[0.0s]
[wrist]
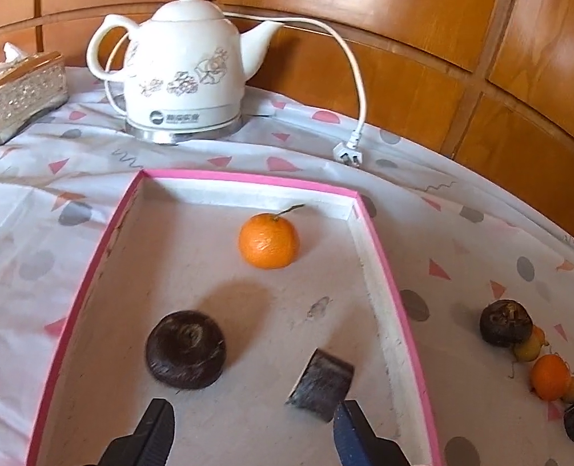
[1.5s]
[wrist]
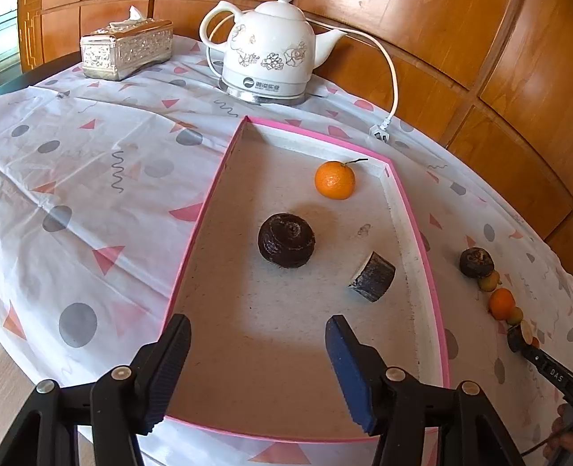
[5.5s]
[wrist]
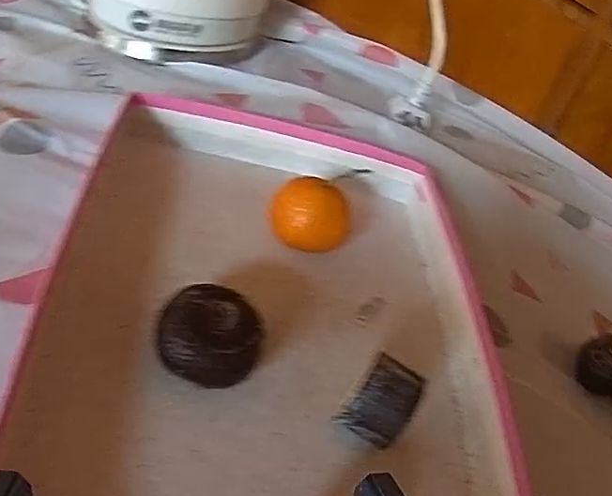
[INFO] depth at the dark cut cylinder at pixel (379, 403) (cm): 21
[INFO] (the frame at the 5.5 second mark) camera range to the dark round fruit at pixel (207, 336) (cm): 21
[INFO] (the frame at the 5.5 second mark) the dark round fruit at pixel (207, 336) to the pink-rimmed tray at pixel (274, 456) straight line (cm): 5
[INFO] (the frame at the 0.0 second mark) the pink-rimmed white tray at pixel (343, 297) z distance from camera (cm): 24
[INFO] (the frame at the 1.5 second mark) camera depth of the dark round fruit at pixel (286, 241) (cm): 19
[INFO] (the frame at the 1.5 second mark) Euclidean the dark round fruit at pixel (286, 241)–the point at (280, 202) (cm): 7
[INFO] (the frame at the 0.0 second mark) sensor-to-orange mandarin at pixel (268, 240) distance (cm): 23
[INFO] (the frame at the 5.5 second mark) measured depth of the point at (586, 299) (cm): 39
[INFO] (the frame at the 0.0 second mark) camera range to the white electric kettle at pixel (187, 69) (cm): 34
